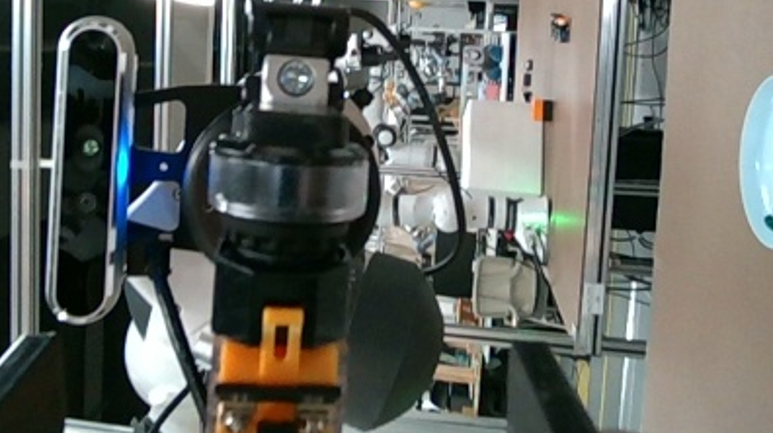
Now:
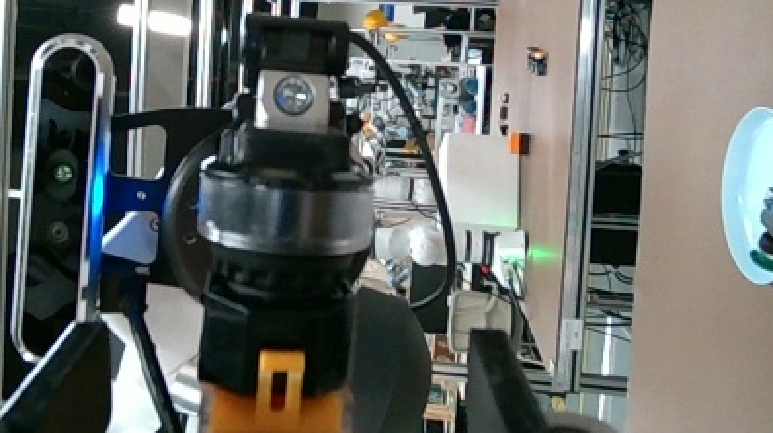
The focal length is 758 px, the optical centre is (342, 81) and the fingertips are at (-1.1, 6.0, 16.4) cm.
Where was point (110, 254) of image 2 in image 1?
[135, 222]
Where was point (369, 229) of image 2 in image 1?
[364, 198]
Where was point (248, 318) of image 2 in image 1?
[253, 279]
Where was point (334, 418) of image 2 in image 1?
[331, 366]
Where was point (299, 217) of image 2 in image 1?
[298, 190]
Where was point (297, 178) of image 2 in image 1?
[297, 154]
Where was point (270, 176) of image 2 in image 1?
[271, 153]
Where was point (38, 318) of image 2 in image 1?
[70, 281]
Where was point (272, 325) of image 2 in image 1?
[274, 285]
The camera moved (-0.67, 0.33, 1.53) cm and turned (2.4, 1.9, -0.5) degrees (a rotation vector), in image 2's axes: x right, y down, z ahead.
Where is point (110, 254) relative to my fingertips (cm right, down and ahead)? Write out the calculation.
Match in image 1: (135, 222)
Lens distortion: small
Corrected for the turn = (135, 222) rotated by (-2.4, -1.9, 0.5) degrees = (104, 255)
Disparity in x = 104 − 110 = -6 px, too small to triangulate
Depth ≈ 29.4 cm
Right of the camera = (x − centre x) × depth / focal length = (110 − 342) × 29.4 / 758 = -9.0 cm
Down from the camera = (y − centre y) × depth / focal length = (254 − 81) × 29.4 / 758 = 6.7 cm
Offset = (right, down, depth) − fingertips = (-9.0, 6.7, 29.4) − (-1.1, 6.0, 16.4) = (-7.9, 0.7, 13.0) cm
Is that point where the fingertips would close? no
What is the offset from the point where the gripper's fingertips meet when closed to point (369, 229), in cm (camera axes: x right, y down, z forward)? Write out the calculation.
Match in image 1: (364, 198)
Lens distortion: small
Corrected for the turn = (364, 198) rotated by (-2.4, -1.9, 0.5) degrees = (338, 231)
Disparity in x = 338 − 369 = -31 px
Pixels from centre = 338 − 342 = -4 px
Depth = (focal length × move right − pixels from centre × move ahead) / disparity = (758 × (-0.67) − (-4) × 1.53) / (-31) = (-507.86 − (-6.12)) / (-31) = -501.74 / (-31) = 16.2 cm
Right of the camera = (x − centre x) × depth / focal length = (369 − 342) × 16.2 / 758 = 0.6 cm
Down from the camera = (y − centre y) × depth / focal length = (229 − 81) × 16.2 / 758 = 3.2 cm
Offset = (right, down, depth) − fingertips = (0.6, 3.2, 16.2) − (-1.1, 6.0, 16.4) = (1.7, -2.8, -0.2) cm
Is that point where the fingertips would close? no
